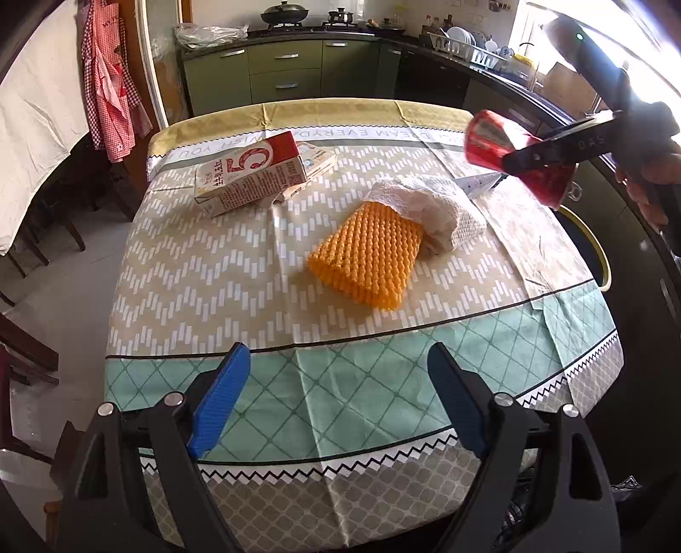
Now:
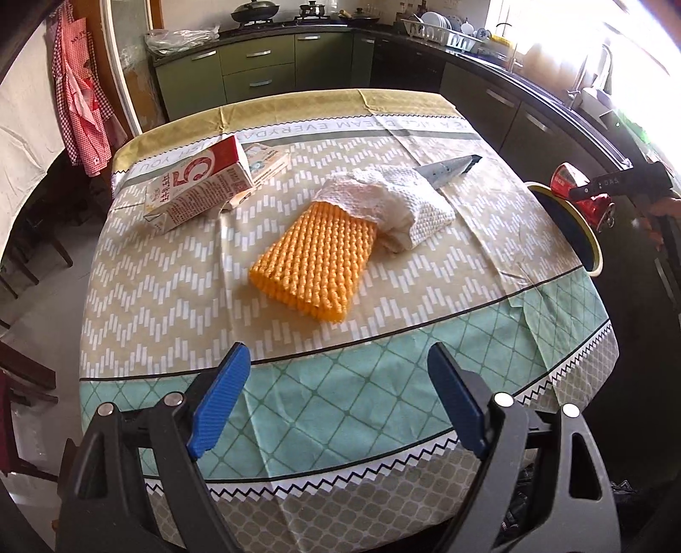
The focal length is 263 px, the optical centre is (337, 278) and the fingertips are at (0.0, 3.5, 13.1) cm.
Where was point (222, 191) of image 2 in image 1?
[278, 182]
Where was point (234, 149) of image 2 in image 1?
[293, 143]
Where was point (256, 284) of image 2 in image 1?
[314, 271]
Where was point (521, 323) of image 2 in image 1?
[541, 324]
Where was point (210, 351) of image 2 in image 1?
[264, 332]
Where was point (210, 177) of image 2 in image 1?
[269, 167]
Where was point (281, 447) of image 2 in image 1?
[333, 427]
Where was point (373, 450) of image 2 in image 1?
[419, 429]
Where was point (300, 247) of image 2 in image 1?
[357, 240]
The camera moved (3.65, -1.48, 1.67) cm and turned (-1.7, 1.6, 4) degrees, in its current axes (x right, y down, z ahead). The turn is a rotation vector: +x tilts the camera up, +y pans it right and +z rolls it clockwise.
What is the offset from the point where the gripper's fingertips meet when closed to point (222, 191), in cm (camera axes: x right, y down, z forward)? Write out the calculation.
Same point in image 1: (278, 182)
Lens distortion: too large to triangulate
Depth: about 22.2 cm
Right of the camera: about -10.9 cm
Down from the camera: about -8.3 cm
Offset = (right, down, depth) - fingertips = (-10.9, -8.3, 22.2) - (0.0, 3.5, 13.1) = (-10.9, -11.8, 9.1) cm
Between the fingers? no
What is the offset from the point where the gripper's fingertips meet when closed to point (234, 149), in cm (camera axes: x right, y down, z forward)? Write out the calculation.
Same point in image 1: (293, 143)
Lens distortion: too large to triangulate
Depth: about 20.8 cm
Right of the camera: about -9.6 cm
Down from the camera: about -12.0 cm
Offset = (right, down, depth) - fingertips = (-9.6, -12.0, 20.8) - (0.0, 3.5, 13.1) = (-9.6, -15.5, 7.7) cm
Between the fingers? no
